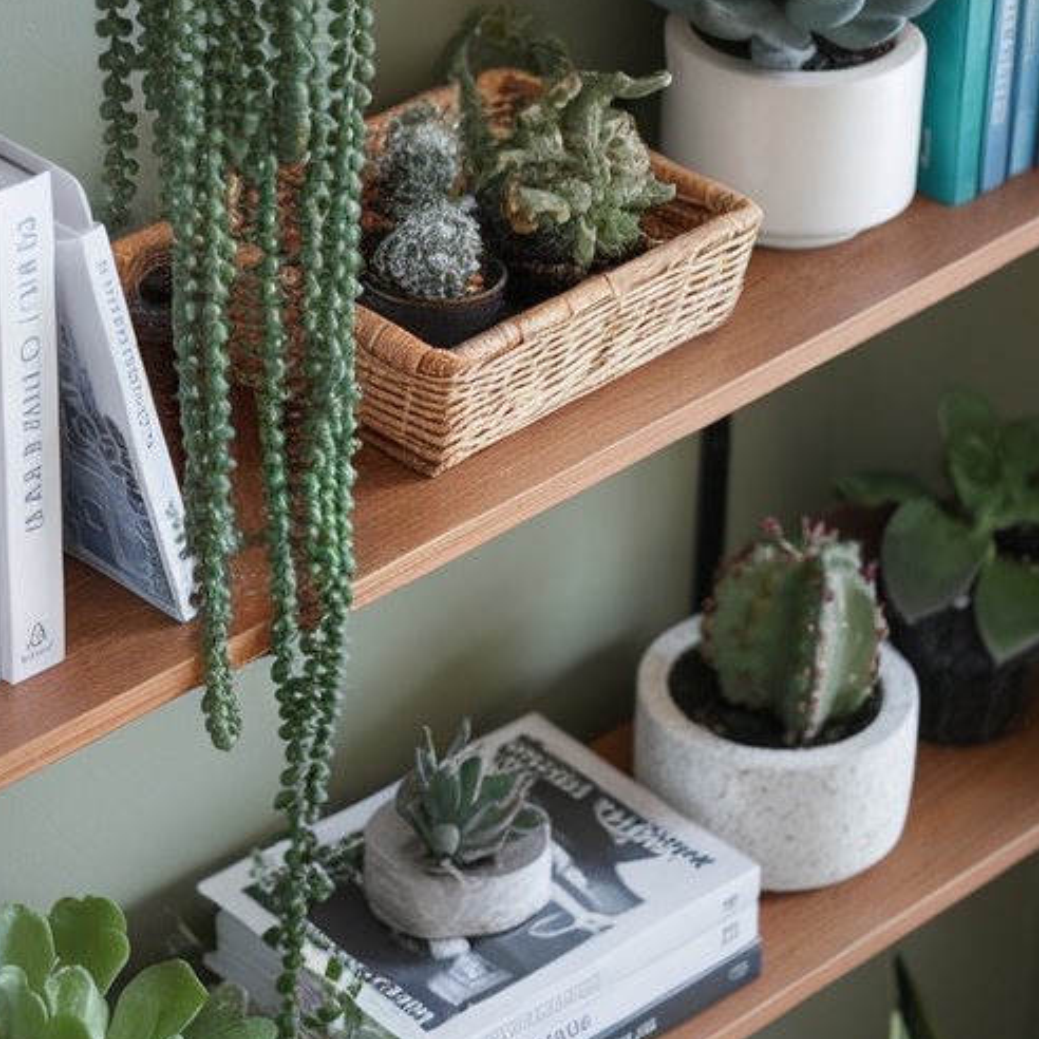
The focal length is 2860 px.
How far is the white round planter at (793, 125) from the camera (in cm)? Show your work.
Edge pixels: (659, 134), (922, 134)
True size ≈ 14.8 cm
Size in pixels = 922 - 659 = 263 px
Depth = focal length × true size / size in pixels = 2860 × 14.8 / 263 = 160.9 cm
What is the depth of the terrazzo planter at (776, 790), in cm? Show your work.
Edge pixels: (633, 750), (918, 750)
True size ≈ 17.8 cm
Size in pixels = 918 - 633 = 285 px
Depth = focal length × true size / size in pixels = 2860 × 17.8 / 285 = 178.6 cm
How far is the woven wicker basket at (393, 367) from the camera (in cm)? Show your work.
Edge pixels: (133, 319), (759, 226)
True size ≈ 32.4 cm
Size in pixels = √((759 - 133)² + (319 - 226)²) = 633 px
Depth = focal length × true size / size in pixels = 2860 × 32.4 / 633 = 146.4 cm
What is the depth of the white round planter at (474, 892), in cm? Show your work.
Edge pixels: (360, 873), (552, 873)
True size ≈ 11.0 cm
Size in pixels = 552 - 360 = 192 px
Depth = focal length × true size / size in pixels = 2860 × 11.0 / 192 = 163.9 cm
